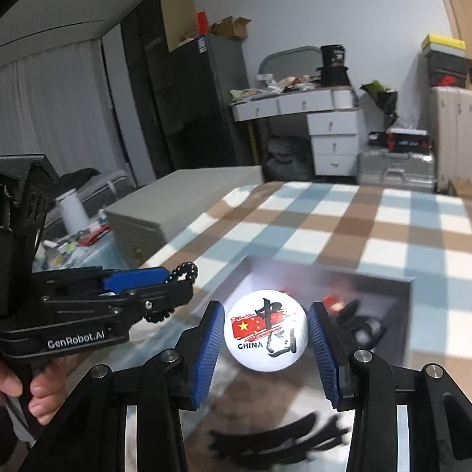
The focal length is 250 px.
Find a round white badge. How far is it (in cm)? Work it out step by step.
Location: (265, 326)
Edge pixels: (224, 330), (307, 330)
Size in pixels = 307 - 224 = 83 px
True size ≈ 4.0 cm
Distance = focal length · true size / size in pixels = 250 · 4.0 / 83 = 12.0 cm
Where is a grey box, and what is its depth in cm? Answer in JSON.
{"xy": [145, 219], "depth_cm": 50.2}
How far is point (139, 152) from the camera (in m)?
2.598
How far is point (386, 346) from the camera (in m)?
0.194
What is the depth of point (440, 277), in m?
0.265
